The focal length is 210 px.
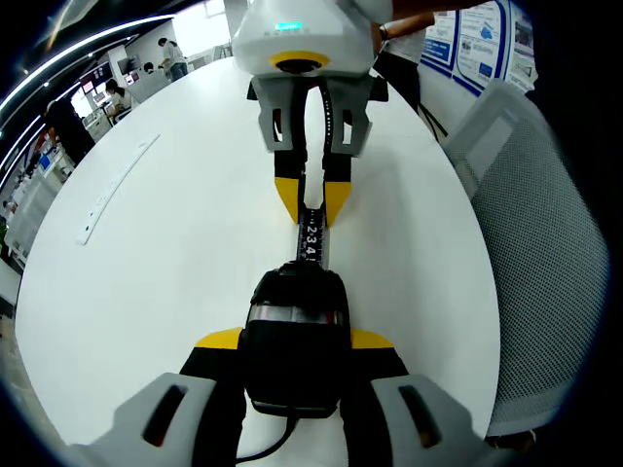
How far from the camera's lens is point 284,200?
17.3cm

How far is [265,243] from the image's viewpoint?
0.18m

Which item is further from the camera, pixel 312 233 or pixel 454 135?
pixel 454 135

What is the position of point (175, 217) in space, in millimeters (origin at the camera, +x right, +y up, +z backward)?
(-146, 23, -206)

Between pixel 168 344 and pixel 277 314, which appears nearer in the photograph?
pixel 277 314

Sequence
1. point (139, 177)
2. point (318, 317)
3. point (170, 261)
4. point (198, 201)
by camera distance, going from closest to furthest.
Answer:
point (318, 317), point (170, 261), point (198, 201), point (139, 177)

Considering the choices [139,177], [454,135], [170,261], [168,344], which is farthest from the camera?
[139,177]

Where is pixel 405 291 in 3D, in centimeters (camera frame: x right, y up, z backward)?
(8.8, -4.5, -15.3)

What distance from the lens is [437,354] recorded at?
0.12 meters

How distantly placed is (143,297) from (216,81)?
79.9cm

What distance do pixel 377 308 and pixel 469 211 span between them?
185 mm

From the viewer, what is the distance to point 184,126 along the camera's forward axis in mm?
342

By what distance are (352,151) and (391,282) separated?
0.362 ft

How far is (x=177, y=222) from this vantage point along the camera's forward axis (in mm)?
202

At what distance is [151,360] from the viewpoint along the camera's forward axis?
0.12m

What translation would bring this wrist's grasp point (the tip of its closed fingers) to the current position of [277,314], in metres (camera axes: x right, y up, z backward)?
(-0.013, 0.029, 0.041)

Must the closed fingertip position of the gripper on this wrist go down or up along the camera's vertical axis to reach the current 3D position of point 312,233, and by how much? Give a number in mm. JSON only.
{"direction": "up", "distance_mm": 62}

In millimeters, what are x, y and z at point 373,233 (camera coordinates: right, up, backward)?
(67, 4, -184)

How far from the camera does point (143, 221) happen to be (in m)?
0.21

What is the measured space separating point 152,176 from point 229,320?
0.27 m

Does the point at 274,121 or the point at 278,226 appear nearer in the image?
the point at 274,121

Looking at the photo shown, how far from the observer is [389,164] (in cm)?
23.7

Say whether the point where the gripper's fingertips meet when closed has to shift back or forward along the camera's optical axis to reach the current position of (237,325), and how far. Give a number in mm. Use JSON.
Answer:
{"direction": "forward", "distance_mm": 29}

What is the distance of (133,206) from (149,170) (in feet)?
0.28

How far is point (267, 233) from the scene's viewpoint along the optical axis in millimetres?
188

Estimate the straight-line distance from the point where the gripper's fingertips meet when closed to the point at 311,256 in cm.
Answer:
6.6

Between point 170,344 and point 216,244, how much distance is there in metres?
0.10
